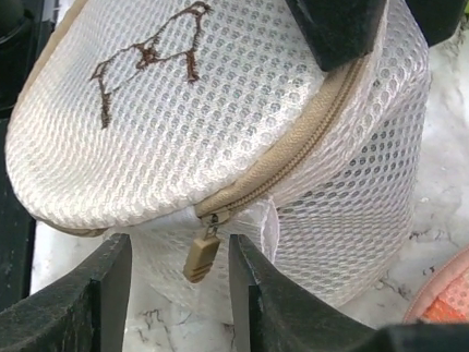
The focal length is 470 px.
<question>How far away from the fingertips is the laundry bag at (190,140), in cm?</question>
<answer>3.2</answer>
